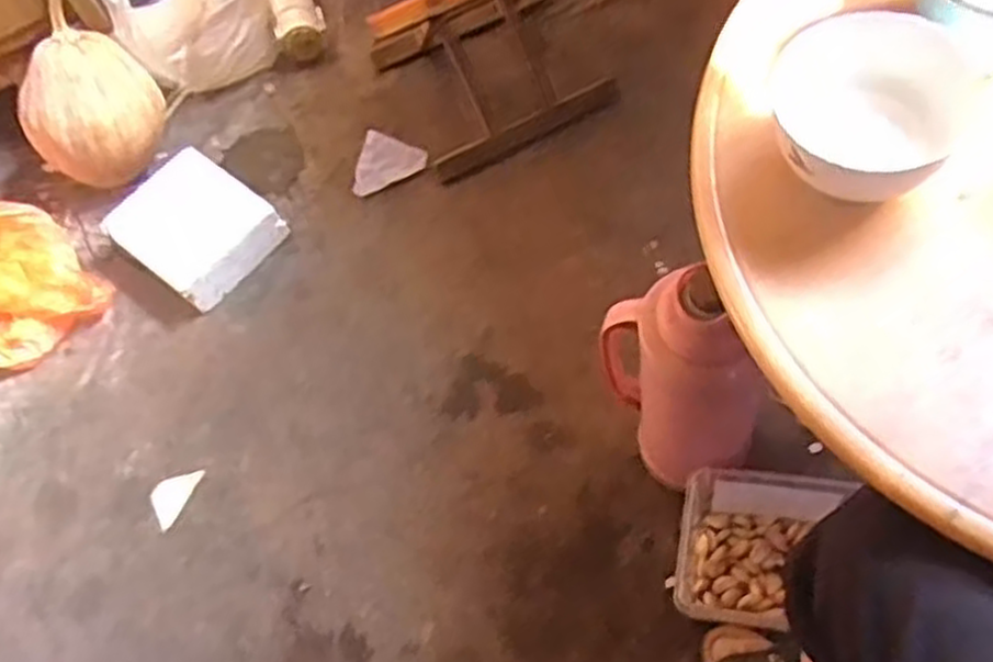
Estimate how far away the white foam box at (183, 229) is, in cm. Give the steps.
Edge pixels: (148, 177), (248, 276)
True size ≈ 19.0 cm
Size in the image = sqrt((248 - 148)^2 + (276 - 177)^2) = 141 px
Focal length ≈ 860 px
Distance from the camera = focal length * true size / size in the image = 860 * 19.0 / 141 = 115.9 cm
